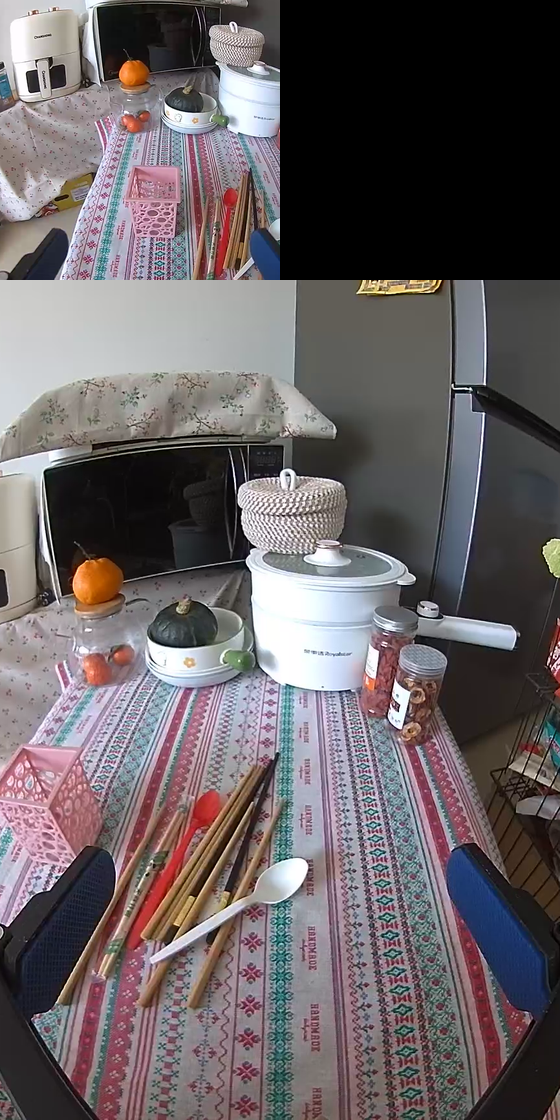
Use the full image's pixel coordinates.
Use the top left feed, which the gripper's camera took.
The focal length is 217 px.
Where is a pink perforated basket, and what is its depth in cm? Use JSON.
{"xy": [154, 202], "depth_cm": 29.8}
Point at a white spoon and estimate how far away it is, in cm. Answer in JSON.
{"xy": [279, 229], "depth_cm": 33.7}
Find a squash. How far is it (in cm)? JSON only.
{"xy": [183, 100], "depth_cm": 54.7}
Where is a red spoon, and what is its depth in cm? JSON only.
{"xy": [226, 219], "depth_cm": 37.0}
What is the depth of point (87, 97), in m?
0.656
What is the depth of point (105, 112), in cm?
71.0
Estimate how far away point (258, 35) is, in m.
0.479
